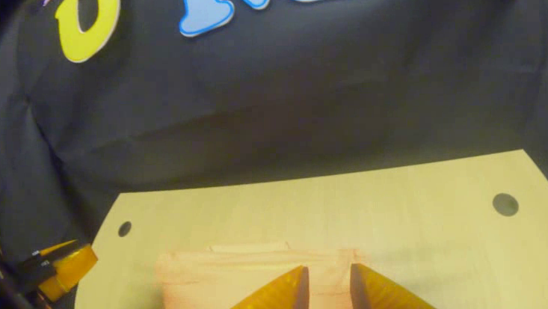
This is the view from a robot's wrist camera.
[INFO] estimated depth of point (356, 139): 448 millimeters.
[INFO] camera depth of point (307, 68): 388 millimeters.
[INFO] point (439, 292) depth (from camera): 221 millimeters.
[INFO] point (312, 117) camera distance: 443 millimeters.
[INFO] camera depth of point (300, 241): 394 millimeters.
